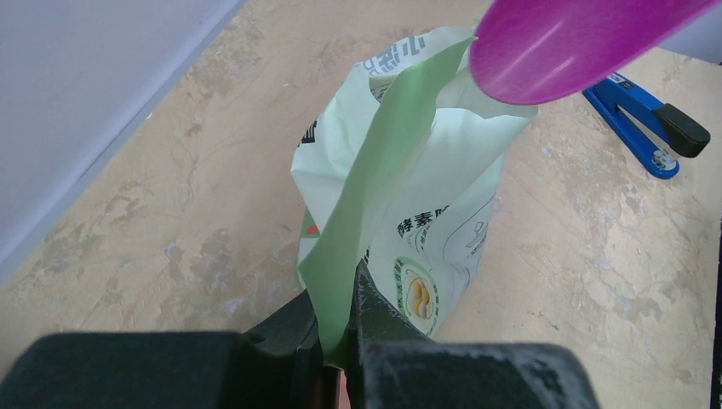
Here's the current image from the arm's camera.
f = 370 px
### Can you tell me which is farther away, the point at (113, 30) or the point at (469, 172)? Reply in plain English.
The point at (113, 30) is farther.

### Can you tell me which is farther away, the point at (189, 236) or the point at (226, 105)? Reply in plain English.
The point at (226, 105) is farther.

### Can you tell me which is farther away, the point at (609, 348) or the point at (210, 119)? Reply in plain English.
The point at (210, 119) is farther.

### Estimate the camera's range to the point at (697, 250). Report lengths in cm. Reply in plain English.
About 40.3 centimetres from the camera.

### Estimate the distance that separates the point at (189, 236) and the point at (226, 105). Report lengths in cm. Reply in plain English.
The distance is about 18.7 centimetres.

### Now find how far the point at (210, 119) is from the point at (113, 30). Report lengths in cm. Reply in plain English.
14.5 centimetres or so.

